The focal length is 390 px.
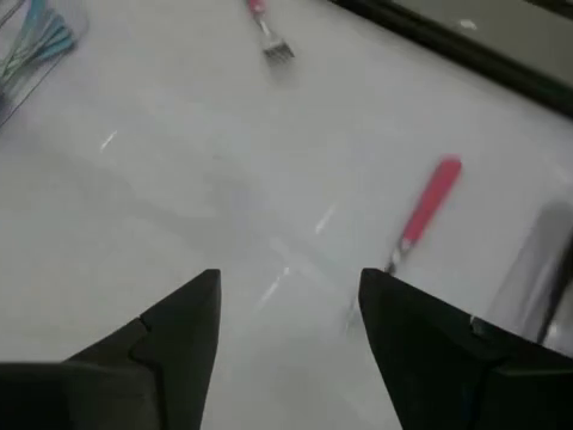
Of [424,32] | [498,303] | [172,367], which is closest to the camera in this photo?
[172,367]

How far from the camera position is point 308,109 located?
0.402m

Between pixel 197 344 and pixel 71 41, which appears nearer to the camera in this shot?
pixel 197 344

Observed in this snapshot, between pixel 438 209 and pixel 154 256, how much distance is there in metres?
0.267

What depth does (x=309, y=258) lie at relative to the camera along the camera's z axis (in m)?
0.352

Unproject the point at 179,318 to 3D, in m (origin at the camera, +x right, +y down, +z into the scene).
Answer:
(-0.020, 0.020, 0.071)

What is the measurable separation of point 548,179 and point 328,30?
265 millimetres

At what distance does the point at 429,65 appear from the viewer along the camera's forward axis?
41.3cm

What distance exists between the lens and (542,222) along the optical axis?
355 millimetres

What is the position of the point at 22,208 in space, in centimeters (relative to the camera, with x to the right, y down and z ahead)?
(-27.8, -0.7, 37.8)

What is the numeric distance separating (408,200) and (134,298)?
270 mm

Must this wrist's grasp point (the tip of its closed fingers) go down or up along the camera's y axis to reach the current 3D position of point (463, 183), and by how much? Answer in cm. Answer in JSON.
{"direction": "up", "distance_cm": 4.8}

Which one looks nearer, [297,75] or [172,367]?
[172,367]

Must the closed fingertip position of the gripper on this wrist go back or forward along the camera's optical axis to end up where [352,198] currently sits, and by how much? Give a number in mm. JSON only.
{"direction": "forward", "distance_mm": 260}

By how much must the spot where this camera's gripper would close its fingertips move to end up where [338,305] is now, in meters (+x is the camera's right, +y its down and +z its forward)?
(0.043, 0.059, 0.229)

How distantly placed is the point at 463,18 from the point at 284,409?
0.432m

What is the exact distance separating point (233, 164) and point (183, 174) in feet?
0.171

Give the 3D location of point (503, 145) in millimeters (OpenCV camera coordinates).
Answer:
(203, -66, 381)

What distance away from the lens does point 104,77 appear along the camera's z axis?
1.397 ft

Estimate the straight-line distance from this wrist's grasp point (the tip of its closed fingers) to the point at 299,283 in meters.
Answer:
0.240

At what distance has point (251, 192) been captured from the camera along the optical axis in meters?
0.375

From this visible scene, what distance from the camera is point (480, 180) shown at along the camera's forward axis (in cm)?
37.0

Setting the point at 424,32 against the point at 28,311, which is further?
the point at 424,32

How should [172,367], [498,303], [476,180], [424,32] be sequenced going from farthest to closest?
[424,32], [476,180], [498,303], [172,367]

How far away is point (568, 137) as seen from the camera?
14.98 inches

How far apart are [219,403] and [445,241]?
0.241 m

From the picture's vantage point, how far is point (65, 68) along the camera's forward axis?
433 millimetres
